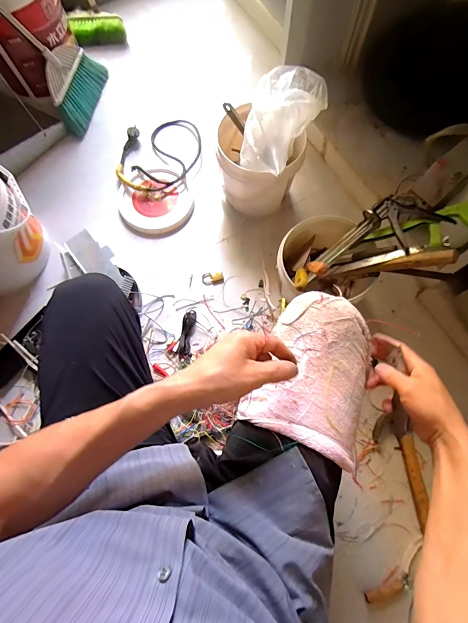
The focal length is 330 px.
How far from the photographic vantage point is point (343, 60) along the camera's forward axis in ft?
3.437

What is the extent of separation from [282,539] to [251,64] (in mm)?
1748

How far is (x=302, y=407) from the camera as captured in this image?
1.404ft

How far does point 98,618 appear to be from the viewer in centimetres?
22.0

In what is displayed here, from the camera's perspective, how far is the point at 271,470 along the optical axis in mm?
402

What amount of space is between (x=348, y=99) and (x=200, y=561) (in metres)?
1.240

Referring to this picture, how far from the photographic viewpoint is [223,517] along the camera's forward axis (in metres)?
0.376

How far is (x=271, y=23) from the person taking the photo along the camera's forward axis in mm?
1315

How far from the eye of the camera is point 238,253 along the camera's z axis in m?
0.973

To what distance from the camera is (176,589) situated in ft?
0.848

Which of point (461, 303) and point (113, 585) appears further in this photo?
point (461, 303)

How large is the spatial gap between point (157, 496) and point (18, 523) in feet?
0.443

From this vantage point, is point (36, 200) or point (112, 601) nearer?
point (112, 601)

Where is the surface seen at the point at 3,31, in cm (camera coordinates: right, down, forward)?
(-66.9, -81.4, 96.1)

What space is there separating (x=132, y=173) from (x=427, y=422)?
3.372 ft

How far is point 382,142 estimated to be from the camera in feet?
3.313

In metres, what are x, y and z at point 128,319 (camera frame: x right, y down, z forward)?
(-0.173, 0.014, 0.542)

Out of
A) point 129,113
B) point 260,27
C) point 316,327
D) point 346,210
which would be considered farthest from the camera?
point 260,27

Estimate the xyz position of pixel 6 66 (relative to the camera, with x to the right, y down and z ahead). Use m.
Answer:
(-0.709, -0.765, 1.032)

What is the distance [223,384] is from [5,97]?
55.77 inches

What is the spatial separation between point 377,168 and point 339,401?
842 mm

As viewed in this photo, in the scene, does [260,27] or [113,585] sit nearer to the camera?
[113,585]

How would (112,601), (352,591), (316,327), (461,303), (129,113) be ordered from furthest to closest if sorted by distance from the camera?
(129,113)
(461,303)
(352,591)
(316,327)
(112,601)
